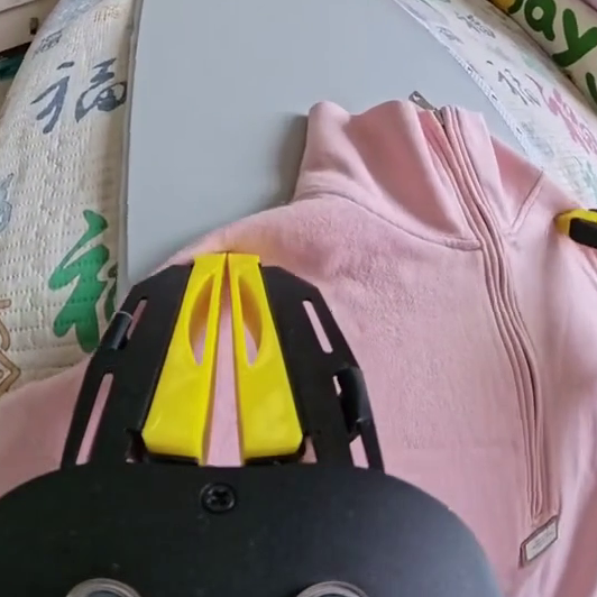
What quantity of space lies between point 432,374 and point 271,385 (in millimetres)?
146

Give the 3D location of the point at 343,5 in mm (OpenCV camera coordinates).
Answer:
(102, -450, 362)

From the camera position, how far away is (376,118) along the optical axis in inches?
8.75

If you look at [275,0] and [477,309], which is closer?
[477,309]

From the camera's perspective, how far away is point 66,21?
248 mm

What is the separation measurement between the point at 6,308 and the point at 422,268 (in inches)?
11.39

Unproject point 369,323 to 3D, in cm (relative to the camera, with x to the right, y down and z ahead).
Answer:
(4.2, 1.5, 18.6)

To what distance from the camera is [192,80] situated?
0.746 feet

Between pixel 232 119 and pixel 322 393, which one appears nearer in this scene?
pixel 322 393

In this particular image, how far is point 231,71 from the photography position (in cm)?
24.3

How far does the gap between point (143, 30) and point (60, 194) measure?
229mm

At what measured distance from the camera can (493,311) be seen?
0.212 meters

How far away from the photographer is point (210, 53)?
24.6 cm

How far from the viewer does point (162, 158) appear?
0.640 ft

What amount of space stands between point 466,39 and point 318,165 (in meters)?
0.598

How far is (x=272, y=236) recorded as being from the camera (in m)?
0.174

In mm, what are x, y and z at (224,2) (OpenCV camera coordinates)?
(-76, -391, 292)

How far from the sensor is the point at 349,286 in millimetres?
186

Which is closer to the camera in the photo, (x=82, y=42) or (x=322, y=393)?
(x=322, y=393)

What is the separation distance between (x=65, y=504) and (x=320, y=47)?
1.363 ft

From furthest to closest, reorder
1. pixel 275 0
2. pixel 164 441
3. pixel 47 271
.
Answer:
pixel 275 0, pixel 47 271, pixel 164 441

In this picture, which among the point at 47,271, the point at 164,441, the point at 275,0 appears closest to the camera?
the point at 164,441

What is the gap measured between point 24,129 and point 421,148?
364 millimetres
